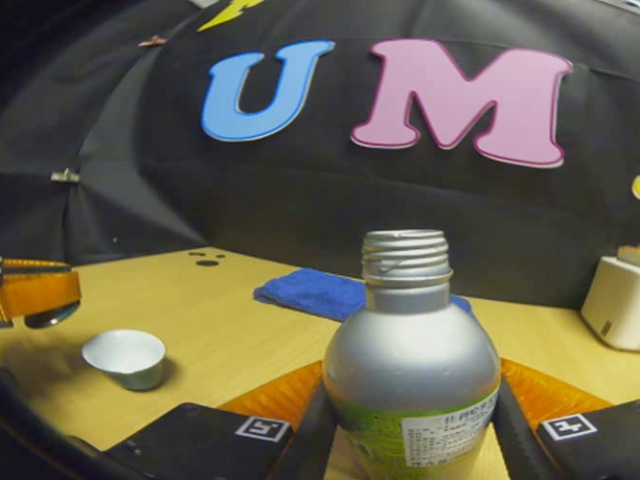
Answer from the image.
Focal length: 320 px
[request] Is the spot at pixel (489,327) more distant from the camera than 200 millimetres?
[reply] Yes.
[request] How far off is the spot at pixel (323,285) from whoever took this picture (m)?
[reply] It's about 0.515 metres away.
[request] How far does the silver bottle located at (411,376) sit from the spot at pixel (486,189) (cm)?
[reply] Around 46.9 centimetres, point to point.
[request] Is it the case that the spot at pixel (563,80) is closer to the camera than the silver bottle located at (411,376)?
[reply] No.
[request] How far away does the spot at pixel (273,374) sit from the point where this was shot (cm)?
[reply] Estimated at 27.7 centimetres.
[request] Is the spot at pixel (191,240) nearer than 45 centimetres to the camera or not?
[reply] No.
